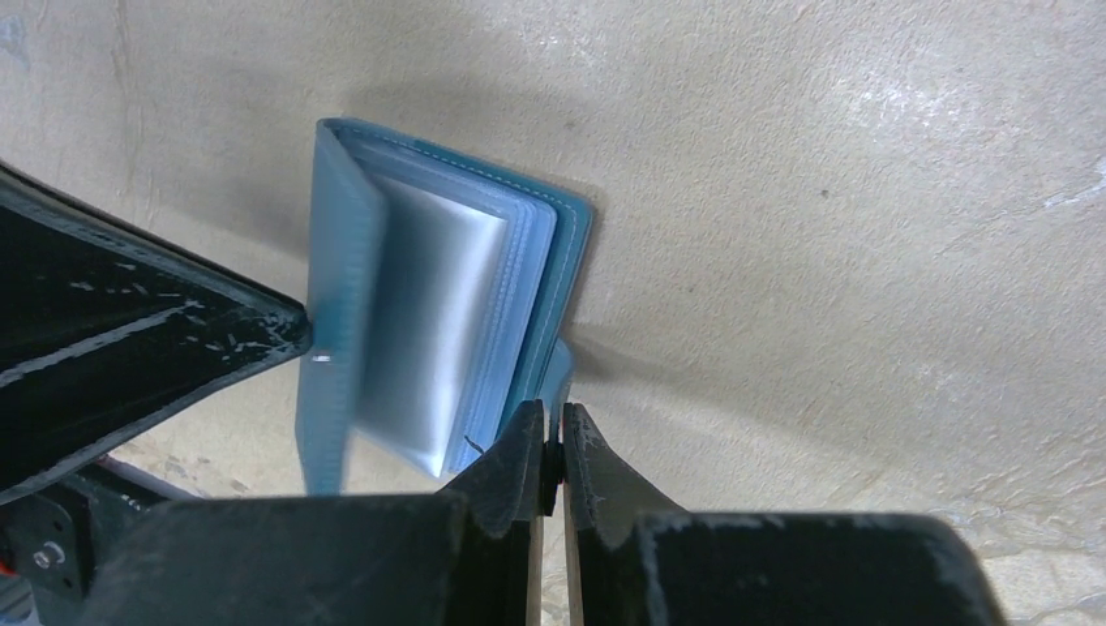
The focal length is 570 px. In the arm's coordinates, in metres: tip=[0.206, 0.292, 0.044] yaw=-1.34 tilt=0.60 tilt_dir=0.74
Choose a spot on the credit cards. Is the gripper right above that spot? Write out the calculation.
Credit cards: at (431, 313)
Going straight down, the gripper lands at: (591, 374)
Offset right in the image: about -0.047 m
Offset up in the image: about 0.020 m
Image right, in the arm's axes = (cos(yaw), sin(yaw)) = (cos(-1.34), sin(-1.34)) = (0.229, -0.973)
Image up, in the arm's axes = (-sin(yaw), cos(yaw)) = (0.973, 0.229)
Move = offset right * image right + offset up * image up = -0.047 * (0.229, -0.973) + 0.020 * (0.973, 0.229) = (0.009, 0.050) m
Goal = tip + move = (0.206, 0.292) + (0.009, 0.050) = (0.215, 0.342) m
Length of the move = sqrt(0.009^2 + 0.050^2) = 0.051 m
Lined up (within 0.02 m)? 0.051 >= 0.02, so no
